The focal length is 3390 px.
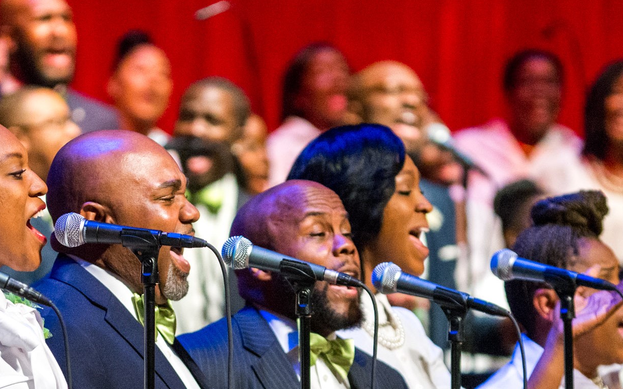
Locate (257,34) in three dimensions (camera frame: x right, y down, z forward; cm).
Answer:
(-25, -75, 1590)

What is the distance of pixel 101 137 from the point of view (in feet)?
22.3

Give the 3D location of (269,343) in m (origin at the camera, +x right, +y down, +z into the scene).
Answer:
(-0.09, 0.31, 6.99)

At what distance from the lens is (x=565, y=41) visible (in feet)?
55.1

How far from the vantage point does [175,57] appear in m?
15.7

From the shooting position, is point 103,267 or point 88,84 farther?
point 88,84

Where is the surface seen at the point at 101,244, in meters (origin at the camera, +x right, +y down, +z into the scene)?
(-0.39, 0.09, 6.32)

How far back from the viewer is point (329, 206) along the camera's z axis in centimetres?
735

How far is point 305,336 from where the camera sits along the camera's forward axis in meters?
5.84

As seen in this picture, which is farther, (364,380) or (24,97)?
(24,97)

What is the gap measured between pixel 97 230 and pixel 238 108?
6678 mm

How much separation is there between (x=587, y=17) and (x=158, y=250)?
37.9ft

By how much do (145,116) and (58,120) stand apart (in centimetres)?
204

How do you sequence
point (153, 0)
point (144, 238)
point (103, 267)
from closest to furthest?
point (144, 238) < point (103, 267) < point (153, 0)

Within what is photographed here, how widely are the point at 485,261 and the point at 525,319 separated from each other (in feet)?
12.0

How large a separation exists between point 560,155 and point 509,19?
144 inches

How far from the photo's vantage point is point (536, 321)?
849cm

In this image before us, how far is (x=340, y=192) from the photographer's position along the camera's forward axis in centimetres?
805

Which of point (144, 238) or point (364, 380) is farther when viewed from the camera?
point (364, 380)

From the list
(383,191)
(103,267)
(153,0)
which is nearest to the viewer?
(103,267)

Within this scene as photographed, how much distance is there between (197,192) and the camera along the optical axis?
11.7 meters

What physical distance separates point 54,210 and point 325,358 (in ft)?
2.36

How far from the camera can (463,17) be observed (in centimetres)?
1670
